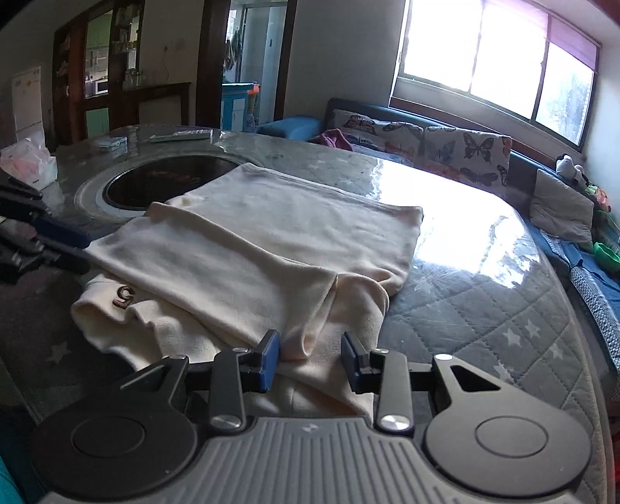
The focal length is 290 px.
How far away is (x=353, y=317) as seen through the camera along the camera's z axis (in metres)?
0.188

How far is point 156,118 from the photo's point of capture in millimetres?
2179

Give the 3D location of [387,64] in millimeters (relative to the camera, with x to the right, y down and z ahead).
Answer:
(545, -1434, 1591)

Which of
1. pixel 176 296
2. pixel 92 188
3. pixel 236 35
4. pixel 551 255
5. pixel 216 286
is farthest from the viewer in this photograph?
pixel 236 35

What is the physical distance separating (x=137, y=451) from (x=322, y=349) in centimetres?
13.4

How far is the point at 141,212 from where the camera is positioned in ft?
1.026

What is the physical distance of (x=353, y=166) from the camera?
1.738 feet

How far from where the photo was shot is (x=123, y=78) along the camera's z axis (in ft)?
7.155

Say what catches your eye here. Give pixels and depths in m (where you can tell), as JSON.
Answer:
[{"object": "round quilted table", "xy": [484, 310], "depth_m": 0.240}, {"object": "remote", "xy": [182, 135], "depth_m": 0.591}, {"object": "tissue pack", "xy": [29, 163]}]

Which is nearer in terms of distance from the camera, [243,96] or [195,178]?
[195,178]

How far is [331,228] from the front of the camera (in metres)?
0.309

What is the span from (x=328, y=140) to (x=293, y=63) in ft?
2.931

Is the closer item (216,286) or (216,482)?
(216,482)

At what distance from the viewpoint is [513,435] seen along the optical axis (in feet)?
0.133

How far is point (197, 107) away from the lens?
2152 millimetres

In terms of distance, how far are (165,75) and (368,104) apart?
1877 millimetres

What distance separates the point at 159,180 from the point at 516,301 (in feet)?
1.702

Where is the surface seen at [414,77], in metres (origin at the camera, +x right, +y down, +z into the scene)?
(0.971, -1.773, 2.106)
